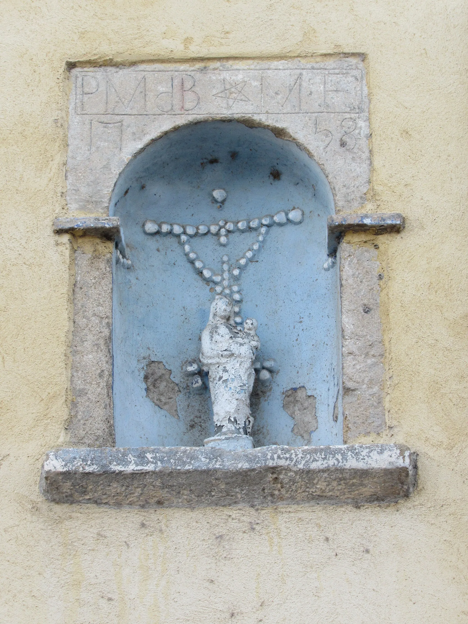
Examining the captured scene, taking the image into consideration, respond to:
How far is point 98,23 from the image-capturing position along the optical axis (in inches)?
187

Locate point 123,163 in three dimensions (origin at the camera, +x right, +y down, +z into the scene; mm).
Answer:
(-467, -628, 4516)

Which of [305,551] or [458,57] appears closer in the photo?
[305,551]

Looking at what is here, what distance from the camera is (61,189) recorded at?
176 inches

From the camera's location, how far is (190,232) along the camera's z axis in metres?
4.92

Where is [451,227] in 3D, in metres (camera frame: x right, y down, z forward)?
(0.89, -0.35, 4.39)

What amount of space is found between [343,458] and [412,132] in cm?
148

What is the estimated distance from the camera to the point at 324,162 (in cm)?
450

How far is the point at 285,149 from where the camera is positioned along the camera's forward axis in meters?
4.69

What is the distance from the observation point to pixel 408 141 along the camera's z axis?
453cm

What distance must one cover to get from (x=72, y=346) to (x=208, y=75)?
1.34 meters

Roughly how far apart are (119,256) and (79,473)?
42.5 inches

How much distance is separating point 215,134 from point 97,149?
1.78 ft

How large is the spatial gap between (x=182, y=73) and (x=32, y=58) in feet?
2.18

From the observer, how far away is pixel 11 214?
14.5 feet

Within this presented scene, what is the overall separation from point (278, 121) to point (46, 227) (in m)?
1.08

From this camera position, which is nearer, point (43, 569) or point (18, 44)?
point (43, 569)

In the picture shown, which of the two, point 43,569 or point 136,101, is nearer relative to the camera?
point 43,569

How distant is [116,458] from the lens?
3941 millimetres

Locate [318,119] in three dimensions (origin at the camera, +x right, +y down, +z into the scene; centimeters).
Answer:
(36, -82, 456)

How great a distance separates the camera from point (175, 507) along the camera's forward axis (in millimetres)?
3998
